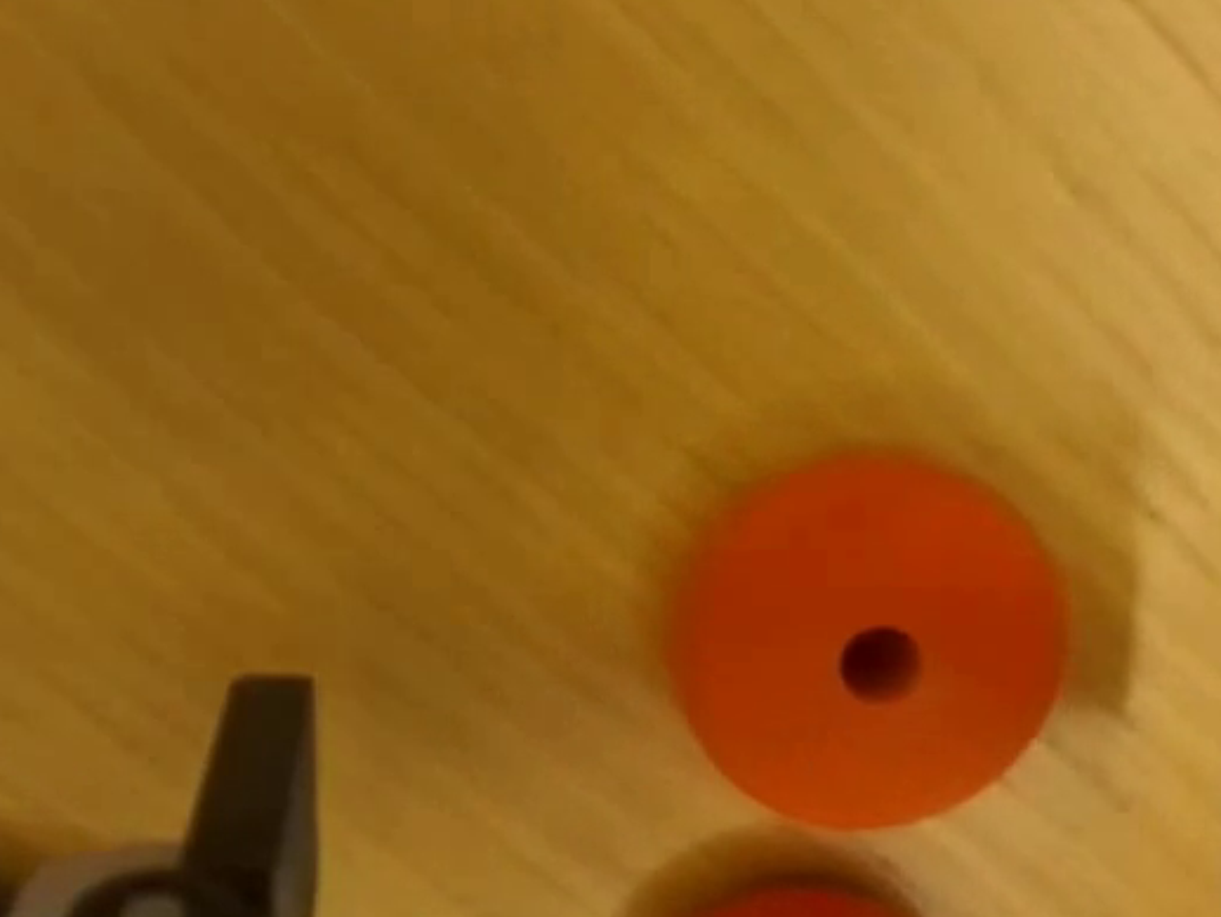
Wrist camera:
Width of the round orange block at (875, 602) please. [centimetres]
Somewhere near 3.6 cm.
